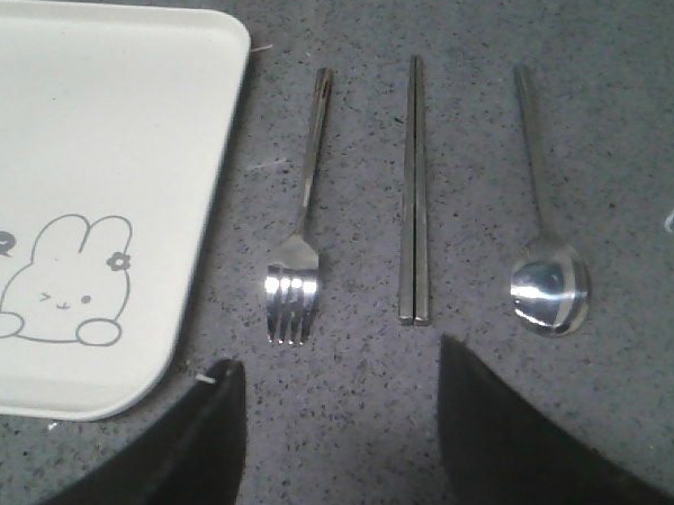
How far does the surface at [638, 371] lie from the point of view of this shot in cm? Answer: 25
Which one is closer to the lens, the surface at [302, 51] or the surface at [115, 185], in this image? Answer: surface at [115, 185]
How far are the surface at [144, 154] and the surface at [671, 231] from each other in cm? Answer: 28
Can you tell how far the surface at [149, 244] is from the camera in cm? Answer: 28
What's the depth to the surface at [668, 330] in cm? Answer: 26
